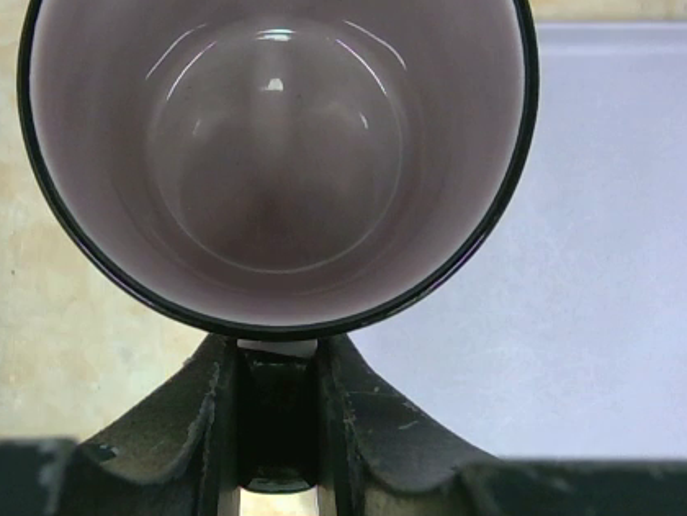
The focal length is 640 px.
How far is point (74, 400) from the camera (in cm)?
26.3
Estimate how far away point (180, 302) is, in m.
0.104
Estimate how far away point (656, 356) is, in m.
0.267
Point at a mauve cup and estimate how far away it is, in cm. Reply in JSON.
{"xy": [278, 67], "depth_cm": 15.1}
